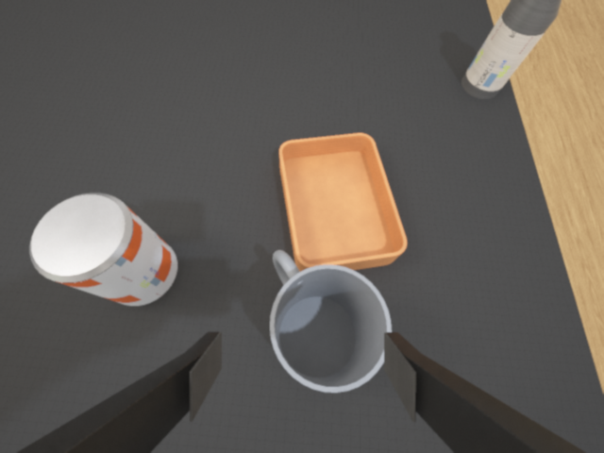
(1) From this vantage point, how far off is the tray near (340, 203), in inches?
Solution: about 14.4 in
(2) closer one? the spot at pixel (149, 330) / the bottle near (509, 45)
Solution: the spot at pixel (149, 330)
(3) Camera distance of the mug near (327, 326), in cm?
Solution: about 30.6 cm
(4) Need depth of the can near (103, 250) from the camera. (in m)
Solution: about 0.221 m
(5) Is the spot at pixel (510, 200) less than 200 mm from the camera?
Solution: no
